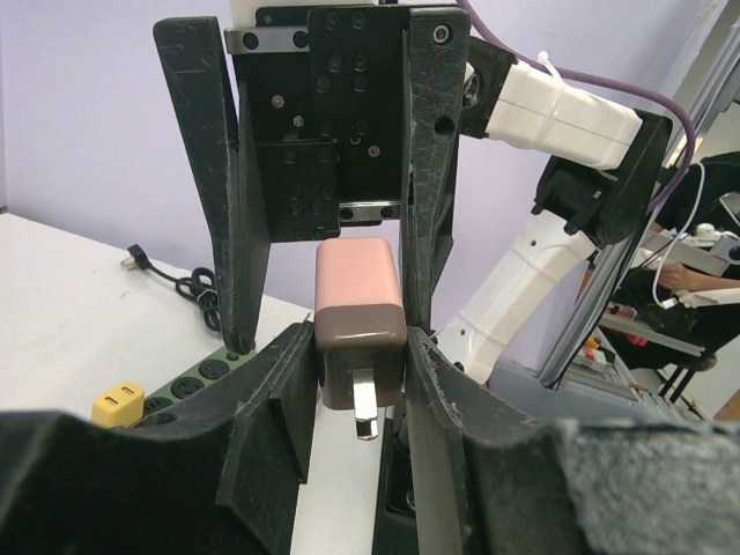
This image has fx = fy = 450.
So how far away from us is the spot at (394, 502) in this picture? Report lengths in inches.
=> 19.3
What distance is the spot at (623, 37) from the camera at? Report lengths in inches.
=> 26.7
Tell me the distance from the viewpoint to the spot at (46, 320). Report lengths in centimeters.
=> 57.0
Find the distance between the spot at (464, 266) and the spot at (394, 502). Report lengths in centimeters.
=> 42.4
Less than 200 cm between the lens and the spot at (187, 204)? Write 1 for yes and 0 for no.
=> 1
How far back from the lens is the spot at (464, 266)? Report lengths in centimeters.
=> 79.1
